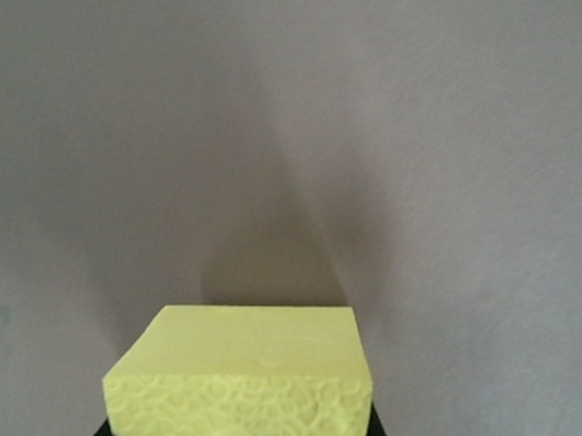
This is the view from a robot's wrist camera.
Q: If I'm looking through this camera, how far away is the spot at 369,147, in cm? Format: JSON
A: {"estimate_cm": 17.4}
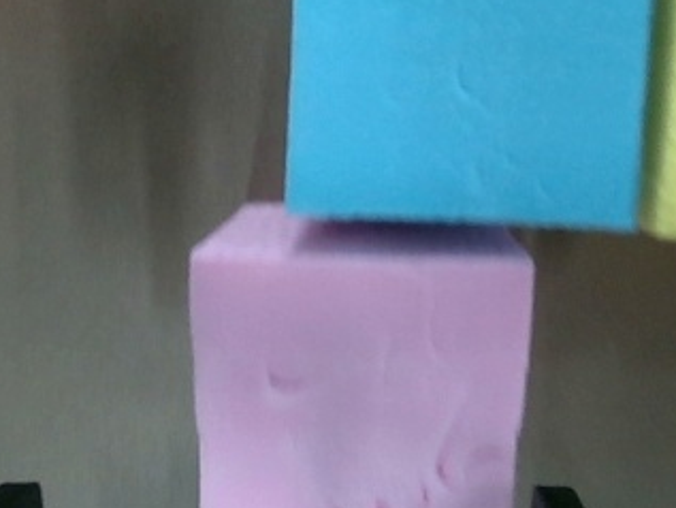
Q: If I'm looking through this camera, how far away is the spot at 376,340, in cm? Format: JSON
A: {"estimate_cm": 14.2}
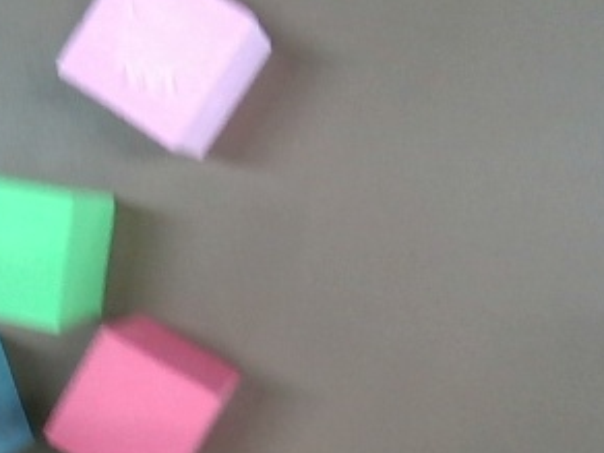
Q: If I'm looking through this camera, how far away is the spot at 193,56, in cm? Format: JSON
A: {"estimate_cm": 33.9}
